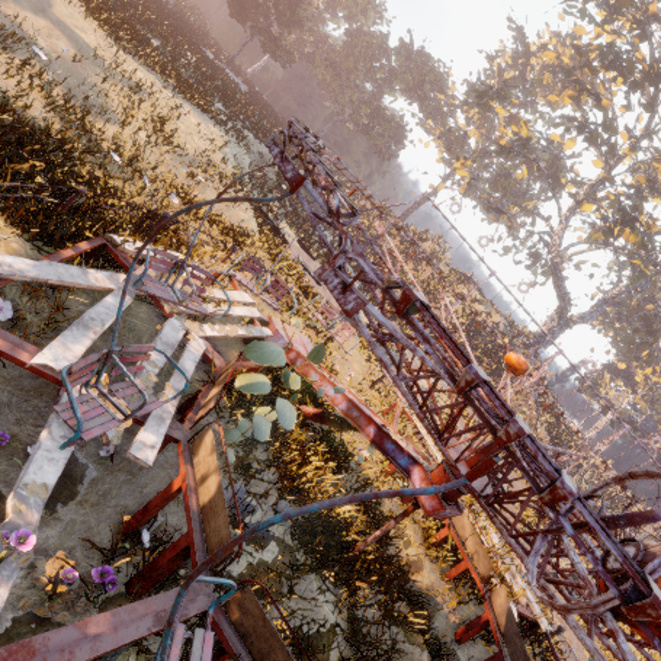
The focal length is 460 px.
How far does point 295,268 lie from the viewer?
16.2 meters

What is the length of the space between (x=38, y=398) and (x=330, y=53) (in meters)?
59.2

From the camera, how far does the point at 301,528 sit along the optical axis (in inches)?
282

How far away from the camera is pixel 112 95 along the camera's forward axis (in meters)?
13.7

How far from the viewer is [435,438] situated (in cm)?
493

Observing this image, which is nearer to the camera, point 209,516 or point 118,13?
point 209,516

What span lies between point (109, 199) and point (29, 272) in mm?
3992

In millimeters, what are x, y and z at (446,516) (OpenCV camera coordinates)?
(1730, 2710, 6773)

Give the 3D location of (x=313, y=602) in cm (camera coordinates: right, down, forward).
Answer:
(-19, 362, 644)

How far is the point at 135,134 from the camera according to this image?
42.2 feet

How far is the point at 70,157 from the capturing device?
892 cm

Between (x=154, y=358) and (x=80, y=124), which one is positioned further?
(x=80, y=124)

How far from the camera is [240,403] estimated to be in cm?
808

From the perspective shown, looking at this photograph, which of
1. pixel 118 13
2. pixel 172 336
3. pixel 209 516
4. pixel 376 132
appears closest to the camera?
pixel 209 516

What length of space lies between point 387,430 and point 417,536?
385cm

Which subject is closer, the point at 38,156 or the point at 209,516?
the point at 209,516

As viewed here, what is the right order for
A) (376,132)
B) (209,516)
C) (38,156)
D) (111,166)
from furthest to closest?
(376,132), (111,166), (38,156), (209,516)

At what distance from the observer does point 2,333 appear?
480 centimetres

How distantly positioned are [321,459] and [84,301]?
501 cm

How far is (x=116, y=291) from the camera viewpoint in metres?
6.33

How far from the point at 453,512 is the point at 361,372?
317 inches

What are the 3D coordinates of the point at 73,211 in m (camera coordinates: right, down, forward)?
(-4.14, -1.97, 8.01)

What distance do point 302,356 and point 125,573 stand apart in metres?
4.90
